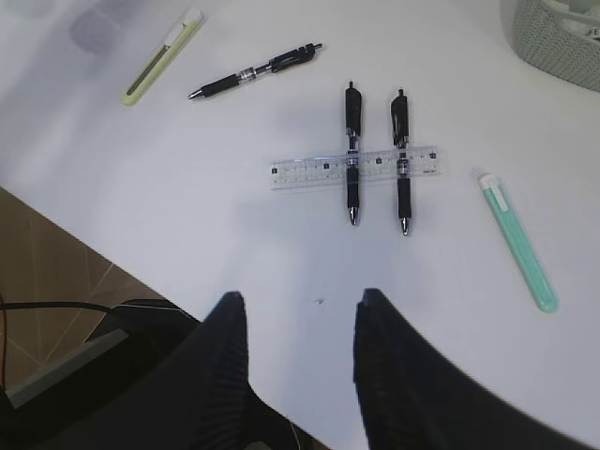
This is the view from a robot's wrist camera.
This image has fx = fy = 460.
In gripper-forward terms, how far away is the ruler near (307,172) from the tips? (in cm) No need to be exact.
Roughly 32 centimeters.
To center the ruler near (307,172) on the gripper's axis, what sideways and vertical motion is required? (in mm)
15 millimeters right, 80 millimeters down.
